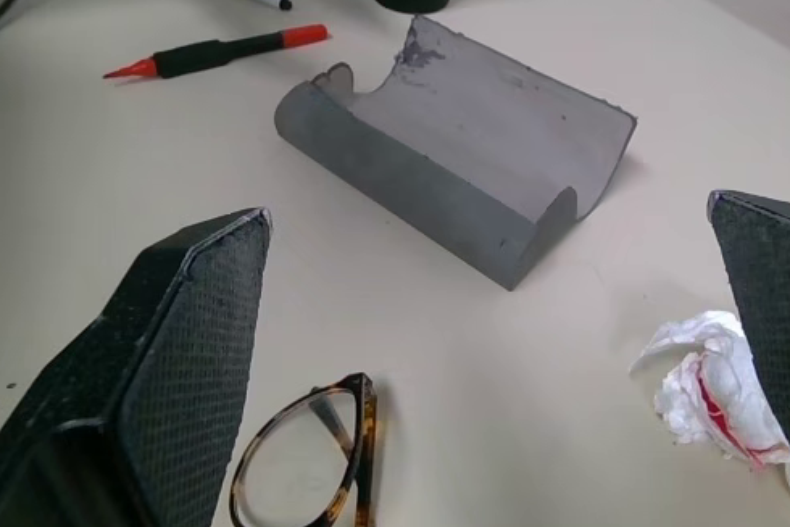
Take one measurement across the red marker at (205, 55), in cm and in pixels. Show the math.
True span: about 13.7 cm
Endpoints: (106, 78), (324, 28)
Apparent span = sqrt((324 - 106)^2 + (78 - 28)^2) = 224 px
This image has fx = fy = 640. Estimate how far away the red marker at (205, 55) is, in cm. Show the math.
Depth = focal length * true span / apparent span = 640 * 13.7 / 224 = 39.1 cm
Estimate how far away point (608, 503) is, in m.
0.21
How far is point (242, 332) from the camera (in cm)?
8.7
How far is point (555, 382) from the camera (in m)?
0.24
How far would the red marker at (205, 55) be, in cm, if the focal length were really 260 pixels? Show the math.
Depth = focal length * true span / apparent span = 260 * 13.7 / 224 = 15.9 cm
